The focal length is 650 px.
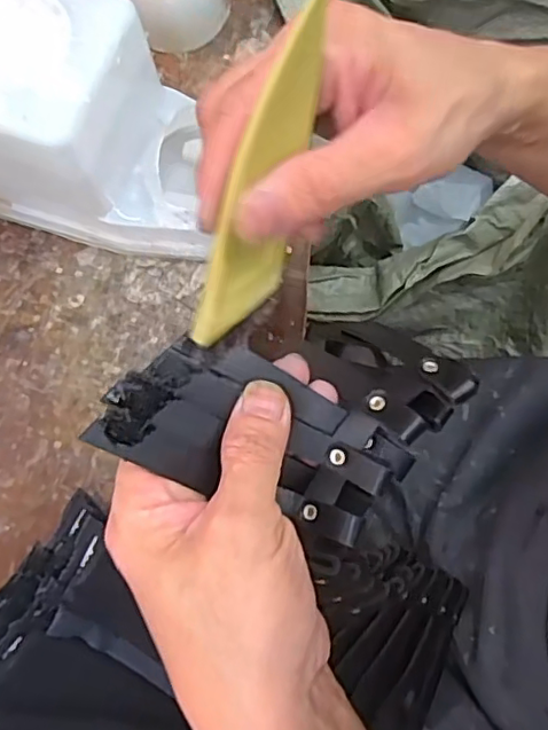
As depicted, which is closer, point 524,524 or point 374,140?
point 374,140

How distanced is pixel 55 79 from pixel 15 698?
293mm

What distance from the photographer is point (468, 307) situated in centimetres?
82.9

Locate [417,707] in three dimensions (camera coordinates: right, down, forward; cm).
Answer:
(9.5, 22.0, 45.9)

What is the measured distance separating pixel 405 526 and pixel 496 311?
1.302ft

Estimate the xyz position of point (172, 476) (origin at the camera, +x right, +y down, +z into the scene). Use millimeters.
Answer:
(-37, 38, 245)

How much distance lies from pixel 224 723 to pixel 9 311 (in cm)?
28.6

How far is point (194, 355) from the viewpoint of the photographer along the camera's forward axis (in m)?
0.257

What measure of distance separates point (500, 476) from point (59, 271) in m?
0.351

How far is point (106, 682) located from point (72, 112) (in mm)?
280

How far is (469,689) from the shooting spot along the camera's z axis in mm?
457

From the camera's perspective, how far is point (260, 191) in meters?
0.208

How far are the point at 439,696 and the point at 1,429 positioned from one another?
13.12 inches

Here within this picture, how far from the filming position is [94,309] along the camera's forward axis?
16.22 inches

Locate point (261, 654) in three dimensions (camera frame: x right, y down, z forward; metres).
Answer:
(-0.003, 0.085, 0.210)

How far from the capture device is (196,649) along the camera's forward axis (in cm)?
21.5

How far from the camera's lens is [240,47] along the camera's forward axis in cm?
45.3

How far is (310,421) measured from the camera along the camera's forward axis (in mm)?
262

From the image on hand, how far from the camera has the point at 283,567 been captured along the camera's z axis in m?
0.218
